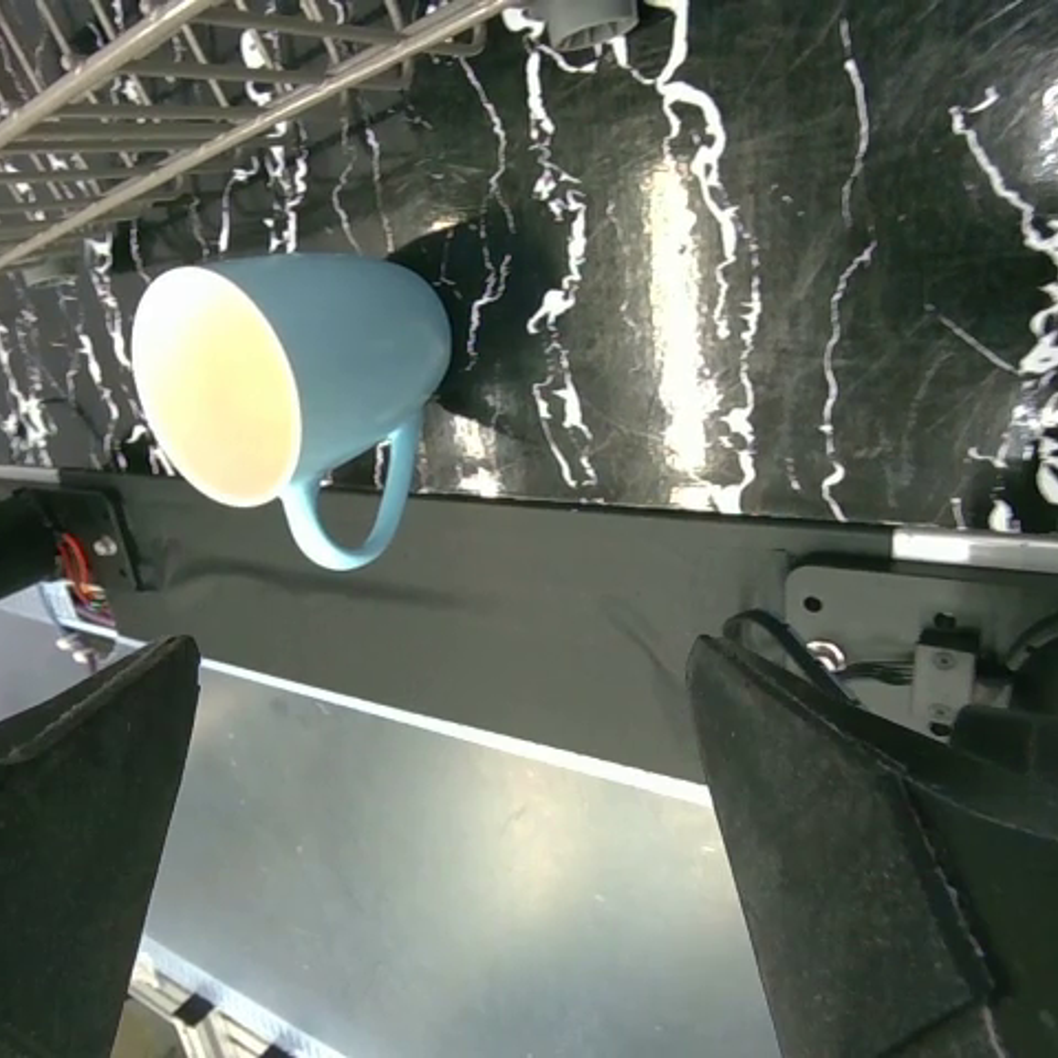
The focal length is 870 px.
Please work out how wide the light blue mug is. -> 11.1 cm
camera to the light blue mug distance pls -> 27.3 cm
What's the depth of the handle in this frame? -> 29.9 cm
